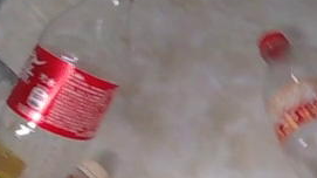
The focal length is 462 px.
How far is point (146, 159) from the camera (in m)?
0.50
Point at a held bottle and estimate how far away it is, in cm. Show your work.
Position in the image: (65, 87)
Endpoints: (35, 49), (115, 90)
Size in the image = √((115 - 35)² + (90 - 49)²) = 90 px
Physical size ≈ 5.9 cm
Distance from the camera = focal length × physical size / size in the image = 462 × 5.9 / 90 = 30.3 cm
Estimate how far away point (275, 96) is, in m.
0.42
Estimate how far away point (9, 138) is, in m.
0.30
